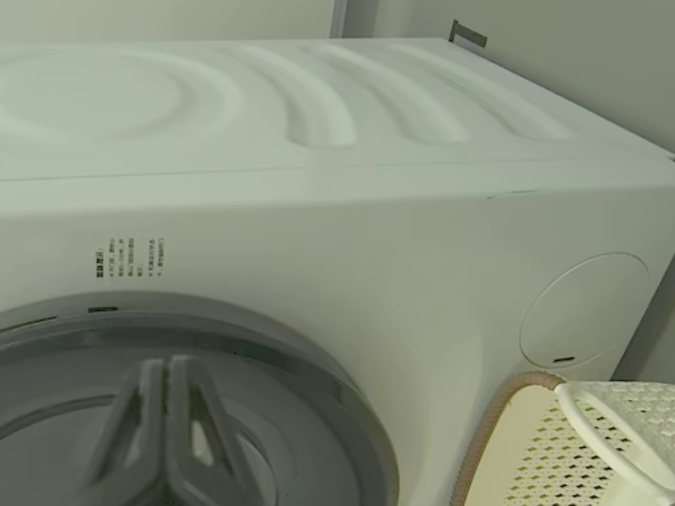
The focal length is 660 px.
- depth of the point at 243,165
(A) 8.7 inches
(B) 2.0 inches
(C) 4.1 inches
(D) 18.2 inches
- (D)
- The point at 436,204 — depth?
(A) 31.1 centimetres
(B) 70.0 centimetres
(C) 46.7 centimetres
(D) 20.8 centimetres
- (C)
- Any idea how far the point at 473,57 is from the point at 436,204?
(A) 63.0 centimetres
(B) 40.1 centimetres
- (B)
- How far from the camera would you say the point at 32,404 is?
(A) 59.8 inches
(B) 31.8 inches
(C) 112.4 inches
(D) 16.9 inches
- (D)
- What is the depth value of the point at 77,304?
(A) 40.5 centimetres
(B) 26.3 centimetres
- (A)
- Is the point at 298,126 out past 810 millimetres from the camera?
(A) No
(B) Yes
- (A)
